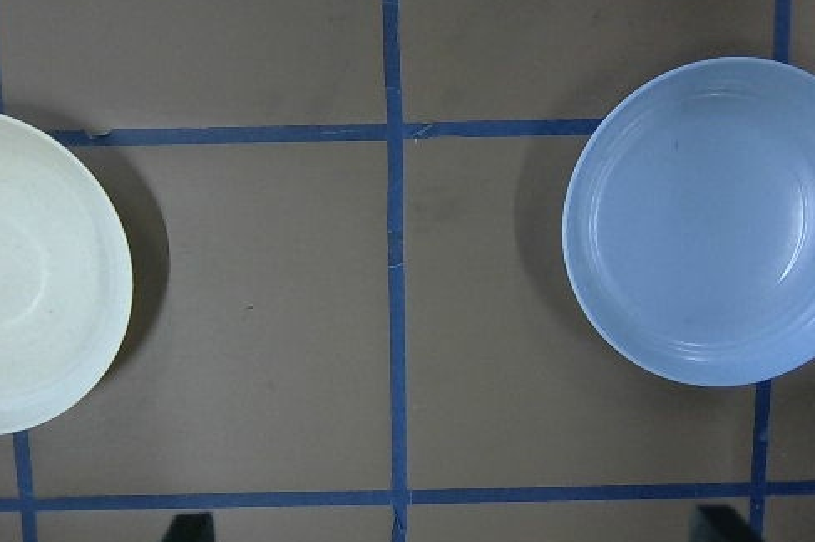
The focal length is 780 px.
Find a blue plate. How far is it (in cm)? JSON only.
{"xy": [727, 221], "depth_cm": 48.9}
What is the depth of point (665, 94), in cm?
46.6
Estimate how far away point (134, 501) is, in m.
0.518
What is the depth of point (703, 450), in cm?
51.4
